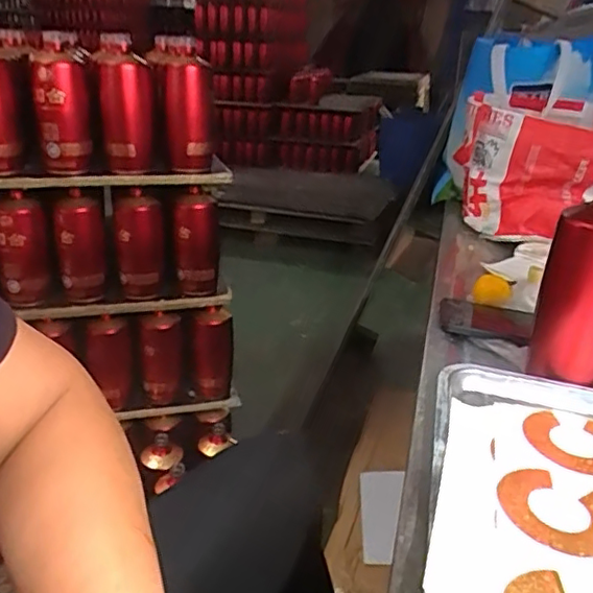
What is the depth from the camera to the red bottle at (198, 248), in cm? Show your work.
Opposite edges: (196, 187), (196, 296)
Real size parallel to the image plane ≈ 19.5 cm
Size in the image = 296 - 187 = 109 px
Focal length ≈ 620 px
Distance from the camera = focal length * real size / size in the image = 620 * 19.5 / 109 = 110.9 cm
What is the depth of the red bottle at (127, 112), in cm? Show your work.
Opposite edges: (118, 33), (135, 174)
Real size parallel to the image plane ≈ 23.3 cm
Size in the image = sqrt((135 - 118)^2 + (174 - 33)^2) = 142 px
Distance from the camera = focal length * real size / size in the image = 620 * 23.3 / 142 = 101.7 cm
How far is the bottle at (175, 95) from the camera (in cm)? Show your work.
Opposite edges: (173, 36), (197, 172)
Real size parallel to the image plane ≈ 23.0 cm
Size in the image = sqrt((197 - 173)^2 + (172 - 36)^2) = 138 px
Distance from the camera = focal length * real size / size in the image = 620 * 23.0 / 138 = 103.3 cm
